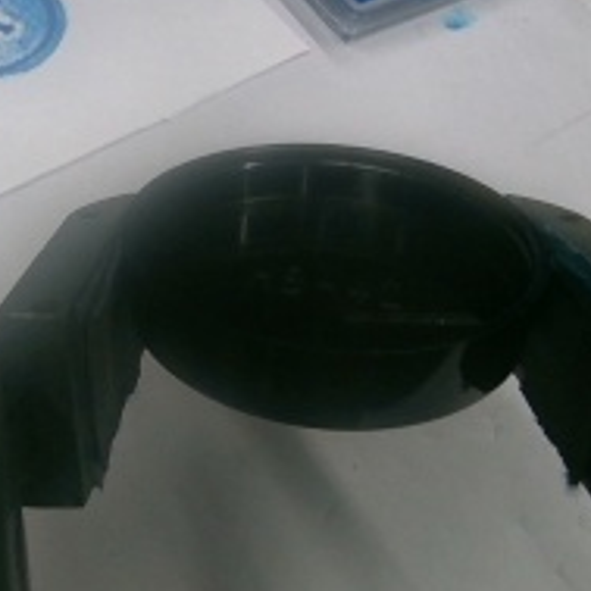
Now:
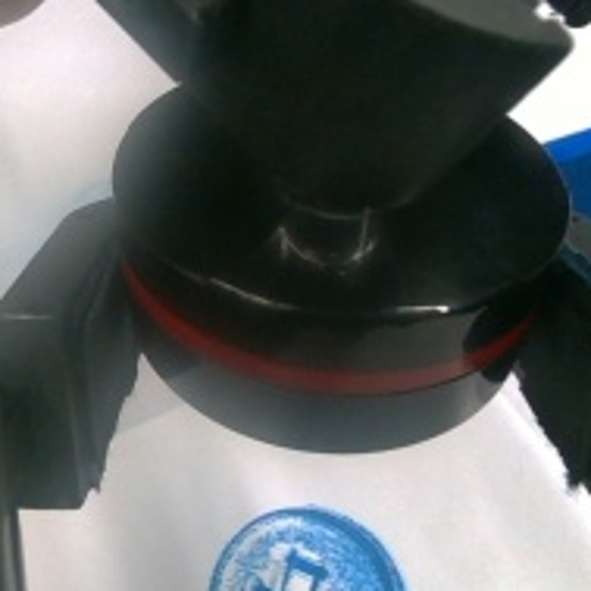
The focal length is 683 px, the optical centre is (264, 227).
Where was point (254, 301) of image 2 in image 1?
moved
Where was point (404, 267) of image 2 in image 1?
moved
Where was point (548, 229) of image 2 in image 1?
moved
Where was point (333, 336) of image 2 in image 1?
moved
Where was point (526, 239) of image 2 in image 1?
moved
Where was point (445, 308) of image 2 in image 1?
moved
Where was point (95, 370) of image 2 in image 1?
on the gripper
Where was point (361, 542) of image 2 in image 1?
out of view
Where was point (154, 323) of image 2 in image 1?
on the gripper
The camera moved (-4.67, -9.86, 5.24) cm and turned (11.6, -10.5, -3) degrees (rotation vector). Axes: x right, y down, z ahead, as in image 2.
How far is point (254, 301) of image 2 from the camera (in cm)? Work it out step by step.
Same point in image 1: it moved, so can't triangulate
Depth ≈ 6.6 cm
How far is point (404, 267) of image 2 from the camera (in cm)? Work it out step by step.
Same point in image 1: it moved, so can't triangulate
Depth ≈ 6.9 cm
